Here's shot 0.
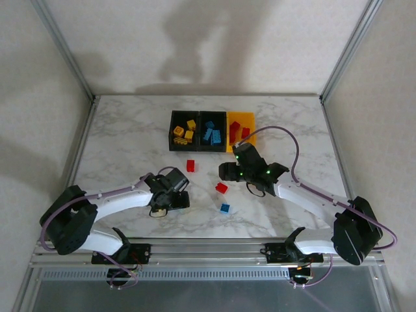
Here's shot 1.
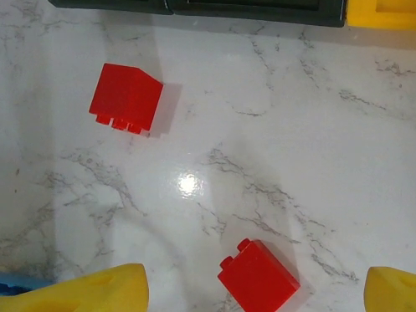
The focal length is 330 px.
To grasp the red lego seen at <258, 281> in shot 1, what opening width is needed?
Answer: It measures about 38 mm.
